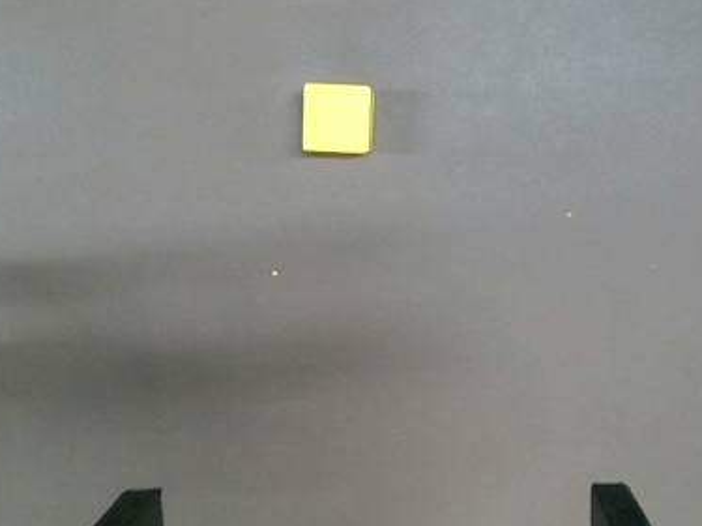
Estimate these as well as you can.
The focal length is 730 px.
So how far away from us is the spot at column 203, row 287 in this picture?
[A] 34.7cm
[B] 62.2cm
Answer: B
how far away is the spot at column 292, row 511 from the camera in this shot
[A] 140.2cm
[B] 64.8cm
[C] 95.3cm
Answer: B
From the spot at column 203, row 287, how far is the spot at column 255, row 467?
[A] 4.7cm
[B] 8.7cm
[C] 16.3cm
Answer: C
